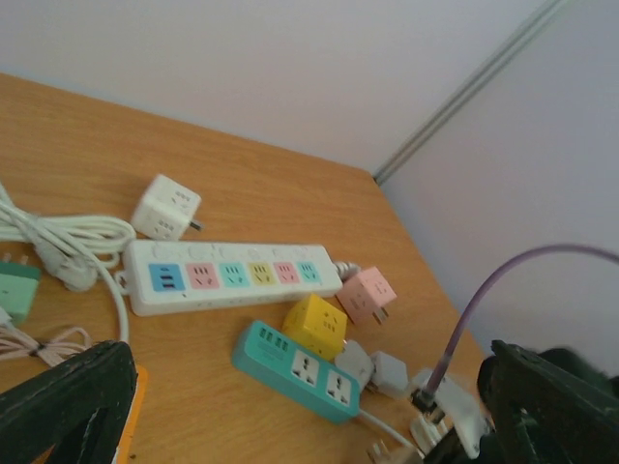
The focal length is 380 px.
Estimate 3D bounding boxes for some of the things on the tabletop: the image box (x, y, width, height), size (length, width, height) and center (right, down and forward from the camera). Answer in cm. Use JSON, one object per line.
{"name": "white power strip", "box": [116, 240, 226, 76], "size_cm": [29.6, 8.3, 3.1], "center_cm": [-8.2, 5.8, 48.3]}
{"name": "teal power strip", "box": [232, 321, 128, 102], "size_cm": [16.1, 4.9, 3.1], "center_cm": [-1.6, 16.6, 43.7]}

